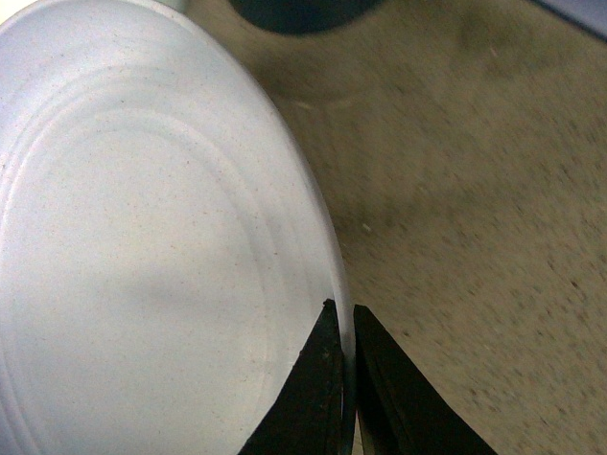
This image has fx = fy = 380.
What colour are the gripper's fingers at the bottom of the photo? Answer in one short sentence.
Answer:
The gripper's fingers are black.
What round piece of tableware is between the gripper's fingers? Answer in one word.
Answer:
Plate
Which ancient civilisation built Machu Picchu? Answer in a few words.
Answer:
The Inca
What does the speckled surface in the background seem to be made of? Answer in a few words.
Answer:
Stone or a stone-like material
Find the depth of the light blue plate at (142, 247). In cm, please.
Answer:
13.8
